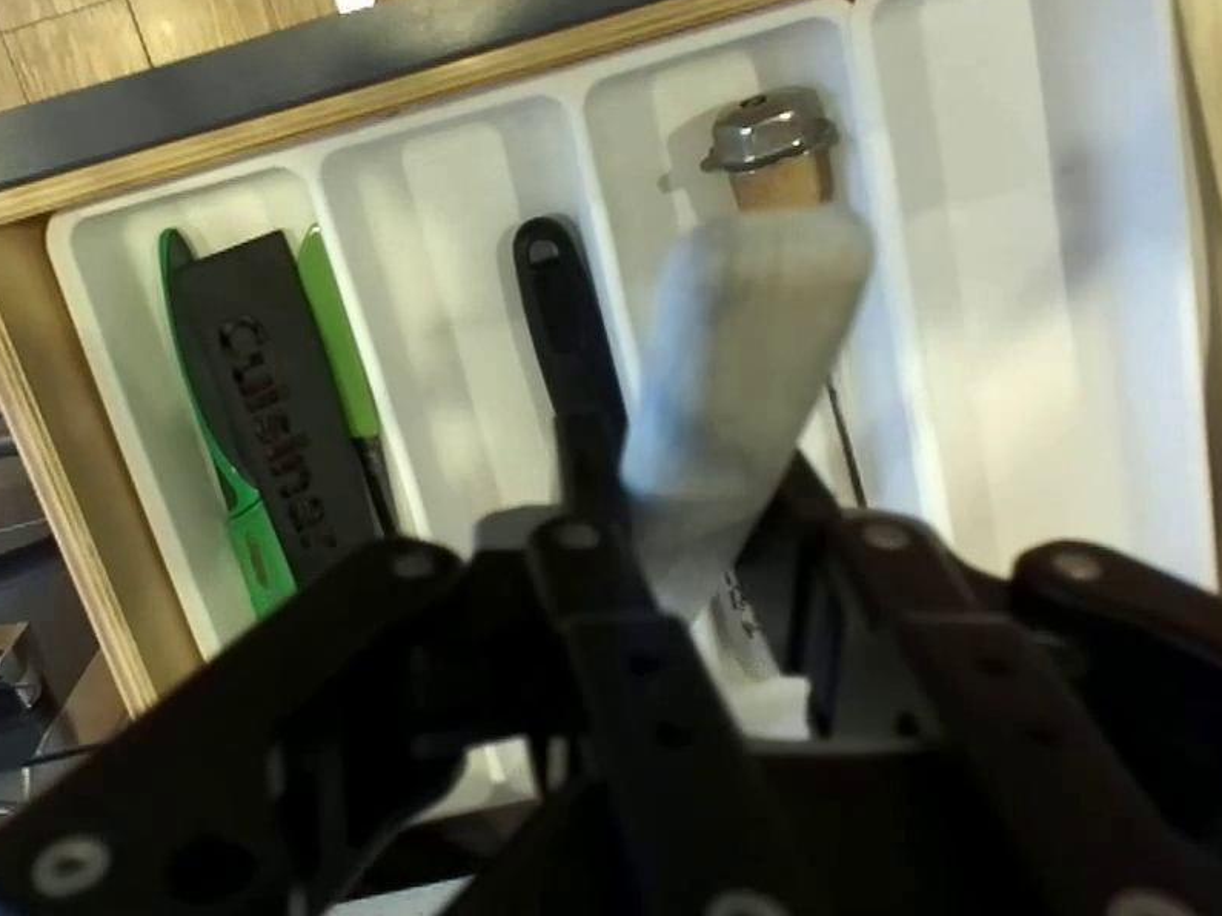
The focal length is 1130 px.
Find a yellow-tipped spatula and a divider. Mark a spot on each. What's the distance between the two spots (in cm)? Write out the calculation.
Yellow-tipped spatula: at (744, 377), depth ≈ 13.1 cm
Divider: at (604, 203), depth ≈ 42.4 cm
Gap across the image ≈ 6.6 cm
Depth gap = 42.4 − 13.1 = 29.3 cm
Distance = √(gap across the image² + depth gap²) = √(6.6² + 29.3²) = 30.0 cm
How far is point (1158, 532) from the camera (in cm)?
43.4
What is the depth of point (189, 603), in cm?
44.0
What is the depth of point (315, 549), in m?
0.449
